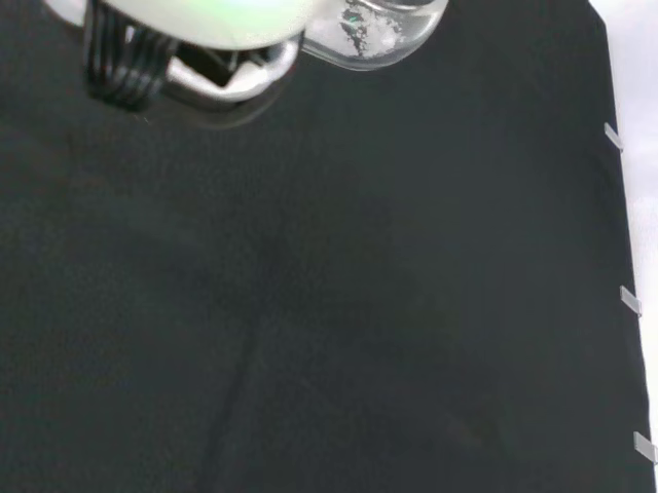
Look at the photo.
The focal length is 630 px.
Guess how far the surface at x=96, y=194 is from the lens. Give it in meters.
About 0.308 meters
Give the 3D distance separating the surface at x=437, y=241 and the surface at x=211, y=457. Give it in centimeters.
About 26.4 centimeters
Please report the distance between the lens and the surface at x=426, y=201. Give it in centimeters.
About 50.8 centimeters
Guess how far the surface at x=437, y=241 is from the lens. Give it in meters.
About 0.502 meters
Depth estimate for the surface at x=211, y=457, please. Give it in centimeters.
About 30.8 centimeters
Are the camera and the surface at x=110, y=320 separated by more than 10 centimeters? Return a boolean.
True
